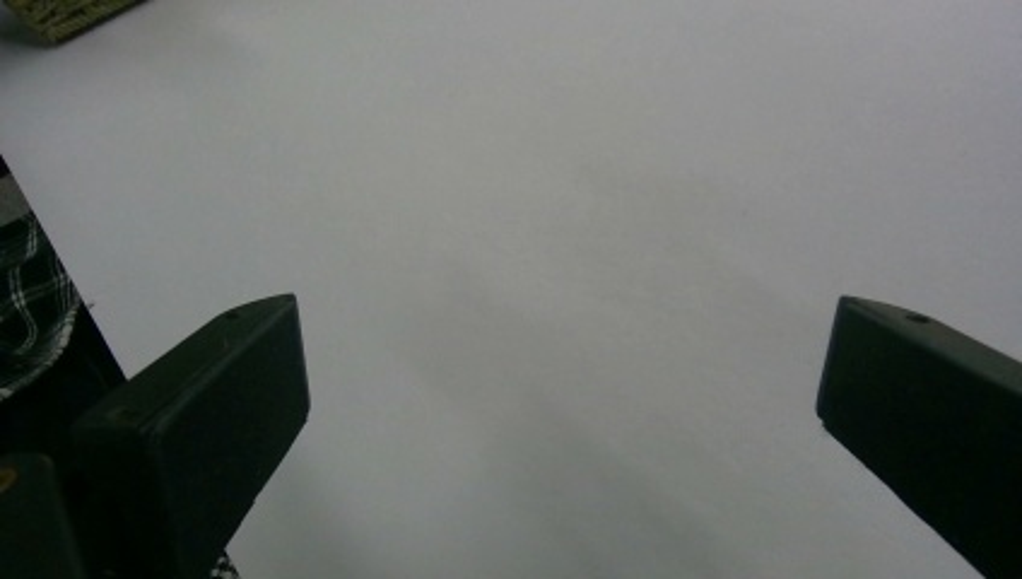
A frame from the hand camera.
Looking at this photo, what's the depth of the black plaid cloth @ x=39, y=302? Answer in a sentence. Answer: The distance from the camera to the black plaid cloth @ x=39, y=302 comes out to 12.2 inches.
